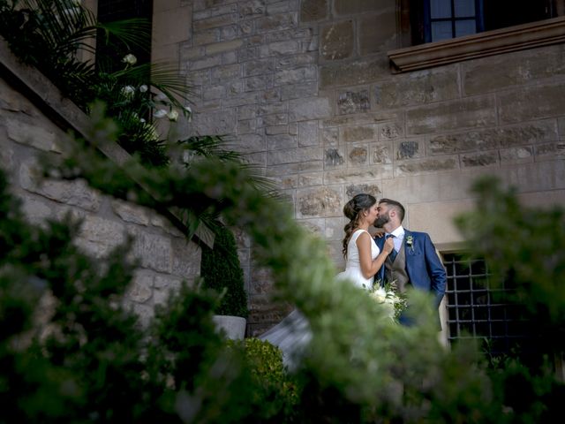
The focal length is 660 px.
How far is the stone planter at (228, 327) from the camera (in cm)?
542.6
